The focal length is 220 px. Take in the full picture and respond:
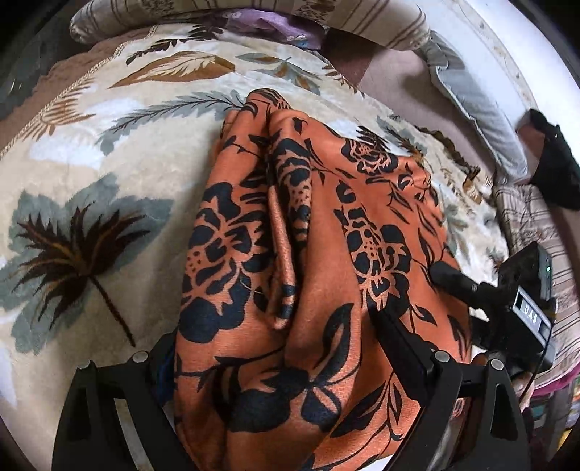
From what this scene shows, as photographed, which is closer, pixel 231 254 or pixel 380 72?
pixel 231 254

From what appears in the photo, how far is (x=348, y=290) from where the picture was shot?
3.27 inches

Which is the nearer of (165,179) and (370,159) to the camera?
(165,179)

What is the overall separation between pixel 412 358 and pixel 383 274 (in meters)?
0.05

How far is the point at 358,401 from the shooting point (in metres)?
0.08

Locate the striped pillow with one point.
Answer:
(362, 21)

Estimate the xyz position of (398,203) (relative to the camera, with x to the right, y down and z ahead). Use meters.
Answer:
(0.089, -0.036, 0.162)

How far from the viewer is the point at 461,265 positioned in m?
0.28

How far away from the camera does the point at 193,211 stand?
0.13 meters

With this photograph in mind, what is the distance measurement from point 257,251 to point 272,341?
38 mm

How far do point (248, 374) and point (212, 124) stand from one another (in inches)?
7.81

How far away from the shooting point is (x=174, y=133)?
0.504 feet

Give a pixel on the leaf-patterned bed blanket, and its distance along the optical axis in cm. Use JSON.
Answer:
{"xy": [108, 180], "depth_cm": 11.4}

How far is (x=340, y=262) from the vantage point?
0.291 feet

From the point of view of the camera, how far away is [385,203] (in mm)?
153

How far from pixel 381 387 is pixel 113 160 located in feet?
0.74

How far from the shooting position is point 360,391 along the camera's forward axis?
8.1cm

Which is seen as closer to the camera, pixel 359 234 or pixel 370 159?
pixel 359 234

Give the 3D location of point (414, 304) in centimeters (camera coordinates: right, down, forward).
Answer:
(7.2, 3.2, 11.0)
